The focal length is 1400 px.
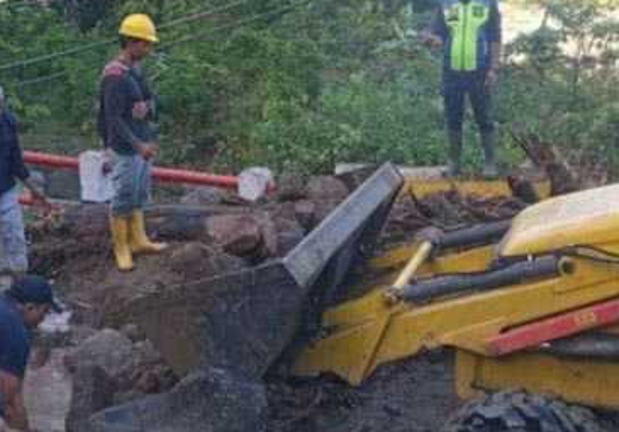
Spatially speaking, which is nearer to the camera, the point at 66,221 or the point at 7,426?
the point at 7,426

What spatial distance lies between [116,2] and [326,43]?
3.15 metres

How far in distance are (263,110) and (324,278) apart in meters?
7.88

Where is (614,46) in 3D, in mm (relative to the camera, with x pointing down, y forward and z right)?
(-1849, 15296, 3328)

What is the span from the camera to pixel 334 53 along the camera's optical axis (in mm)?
16425

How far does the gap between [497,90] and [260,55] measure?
2.67 m

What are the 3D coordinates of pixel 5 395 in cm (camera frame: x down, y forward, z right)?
(82, 639, -138)

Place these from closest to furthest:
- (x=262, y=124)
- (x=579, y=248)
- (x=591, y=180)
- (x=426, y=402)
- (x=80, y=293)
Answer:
(x=579, y=248) → (x=426, y=402) → (x=80, y=293) → (x=591, y=180) → (x=262, y=124)

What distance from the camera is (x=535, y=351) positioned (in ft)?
19.7

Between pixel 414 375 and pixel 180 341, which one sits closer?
pixel 180 341

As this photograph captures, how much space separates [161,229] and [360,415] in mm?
3471

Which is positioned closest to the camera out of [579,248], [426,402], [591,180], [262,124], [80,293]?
[579,248]

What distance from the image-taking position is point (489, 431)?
5.61m

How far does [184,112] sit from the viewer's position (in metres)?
15.2

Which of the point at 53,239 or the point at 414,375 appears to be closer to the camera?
the point at 414,375

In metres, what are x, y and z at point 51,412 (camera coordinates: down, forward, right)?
(1.08, 7.74, -1.42)

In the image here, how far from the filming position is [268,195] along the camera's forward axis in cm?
1070

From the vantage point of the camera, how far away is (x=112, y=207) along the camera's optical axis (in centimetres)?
948

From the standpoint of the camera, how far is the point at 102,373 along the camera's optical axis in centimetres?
699

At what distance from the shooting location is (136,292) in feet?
30.2

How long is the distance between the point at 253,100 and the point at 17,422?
8.48 meters

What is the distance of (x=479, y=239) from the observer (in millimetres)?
7138

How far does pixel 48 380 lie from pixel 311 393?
6.87 ft
